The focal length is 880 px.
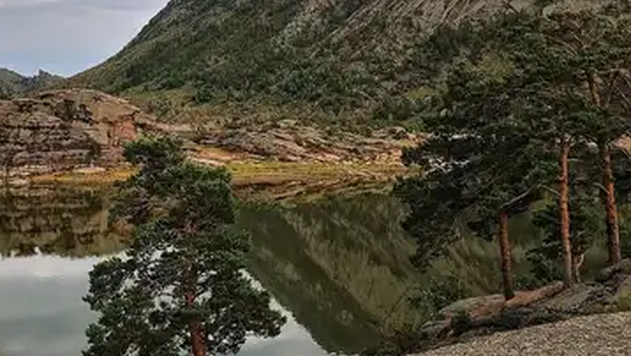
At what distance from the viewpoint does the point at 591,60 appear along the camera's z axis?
35076mm

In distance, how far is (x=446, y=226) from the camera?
42153 millimetres

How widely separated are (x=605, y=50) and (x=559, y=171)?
20.2 ft

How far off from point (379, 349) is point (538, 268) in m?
12.8

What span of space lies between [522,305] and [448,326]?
3313 millimetres

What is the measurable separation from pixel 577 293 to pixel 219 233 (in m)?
14.5

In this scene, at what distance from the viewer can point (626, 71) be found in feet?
118

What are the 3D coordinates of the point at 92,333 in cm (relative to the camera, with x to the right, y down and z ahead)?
(-915, 643, 3513)

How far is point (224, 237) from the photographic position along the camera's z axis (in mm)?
37389

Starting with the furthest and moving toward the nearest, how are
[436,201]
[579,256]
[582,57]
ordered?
[579,256] > [436,201] > [582,57]

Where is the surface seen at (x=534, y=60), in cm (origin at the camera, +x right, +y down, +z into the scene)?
(857, -467, 3659)

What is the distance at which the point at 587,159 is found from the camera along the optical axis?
41.5 meters

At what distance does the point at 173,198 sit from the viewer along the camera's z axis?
3800cm

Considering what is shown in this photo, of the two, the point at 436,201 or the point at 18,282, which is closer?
the point at 436,201

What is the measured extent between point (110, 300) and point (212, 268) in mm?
4544

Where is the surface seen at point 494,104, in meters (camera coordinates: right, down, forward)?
(7.34, -3.06, 38.25)

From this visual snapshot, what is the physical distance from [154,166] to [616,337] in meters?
27.5

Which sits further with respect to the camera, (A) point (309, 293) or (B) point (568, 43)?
(A) point (309, 293)

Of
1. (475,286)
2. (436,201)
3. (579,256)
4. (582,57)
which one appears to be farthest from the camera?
(475,286)

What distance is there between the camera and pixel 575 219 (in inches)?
1777

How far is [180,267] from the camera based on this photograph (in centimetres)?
3684

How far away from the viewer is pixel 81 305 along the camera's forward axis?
2397 inches

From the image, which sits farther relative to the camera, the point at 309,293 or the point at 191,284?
the point at 309,293
